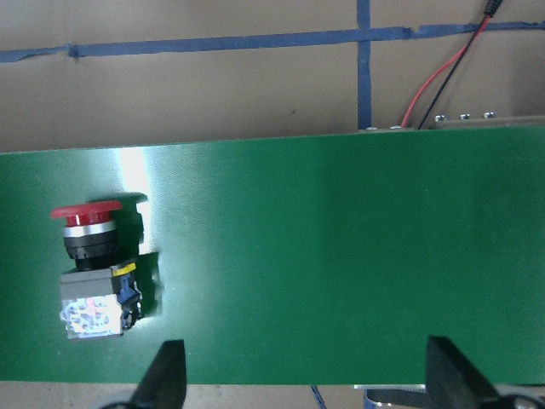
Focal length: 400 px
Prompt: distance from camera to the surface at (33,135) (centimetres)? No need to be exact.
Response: 33

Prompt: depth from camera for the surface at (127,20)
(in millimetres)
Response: 320

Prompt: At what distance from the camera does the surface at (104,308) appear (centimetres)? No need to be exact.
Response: 23

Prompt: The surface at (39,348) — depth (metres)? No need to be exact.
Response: 0.26

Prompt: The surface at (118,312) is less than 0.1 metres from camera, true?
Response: no

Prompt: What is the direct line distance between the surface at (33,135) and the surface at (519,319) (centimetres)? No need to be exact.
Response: 38

